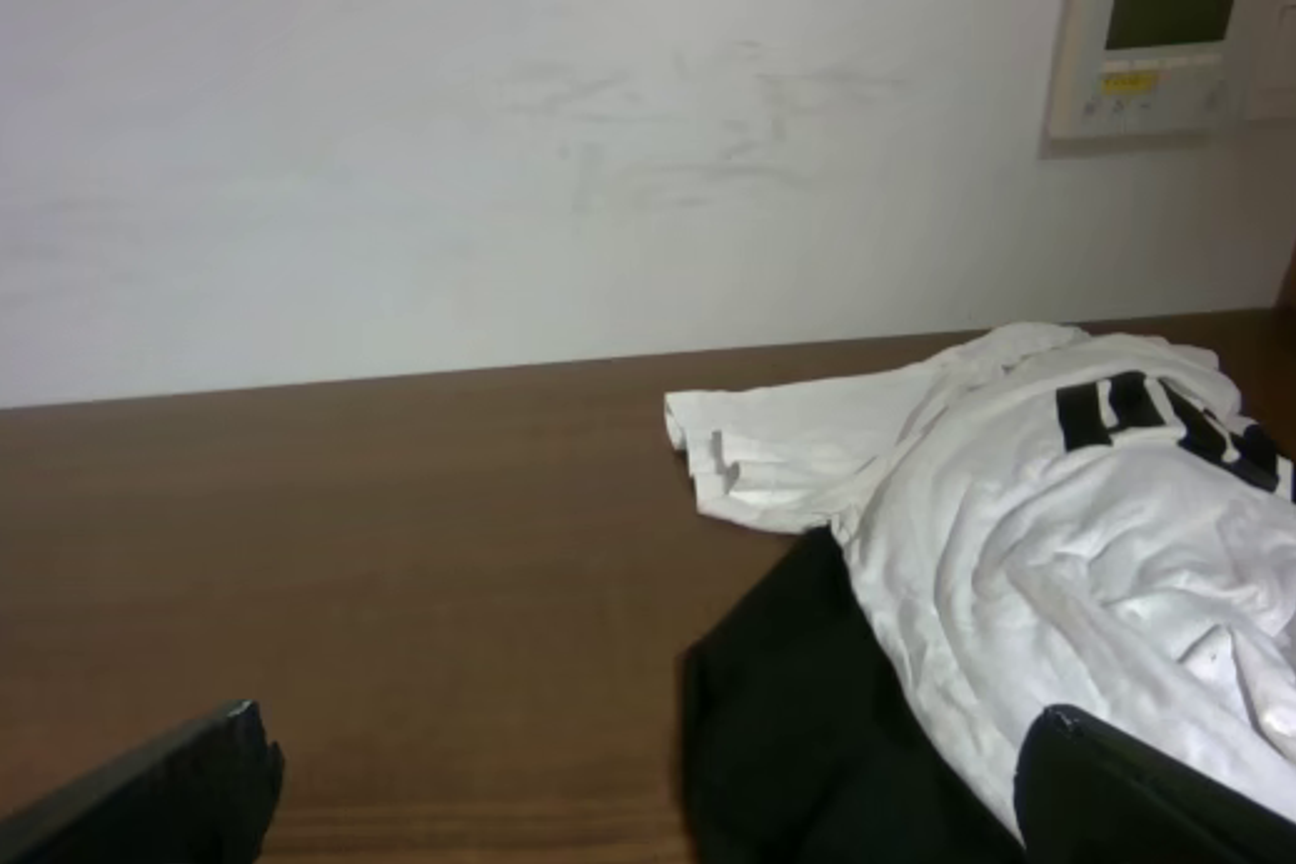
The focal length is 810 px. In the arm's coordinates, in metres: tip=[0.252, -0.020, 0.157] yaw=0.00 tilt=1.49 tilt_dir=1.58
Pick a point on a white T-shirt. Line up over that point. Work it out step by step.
White T-shirt: at (1109, 565)
Spot straight below the gripper: below the picture
Offset right in the picture ≈ 0.181 m
Offset up in the picture ≈ 0.201 m
Picture right, in the arm's axes = (cos(yaw), sin(yaw)) = (cos(0.00), sin(0.00)) = (1.000, 0.000)
Picture up, in the arm's axes = (-sin(yaw), cos(yaw)) = (0.000, 1.000)
Move = offset right · picture right + offset up · picture up = 0.181 · (1.000, 0.000) + 0.201 · (0.000, 1.000) = (0.181, 0.201) m
Goal = tip + move = (0.252, -0.020) + (0.181, 0.201) = (0.433, 0.181) m
Length of the move = √(0.181² + 0.201²) = 0.270 m
Lined up already (within 0.02 m)? 0.270 ≥ 0.02, so no
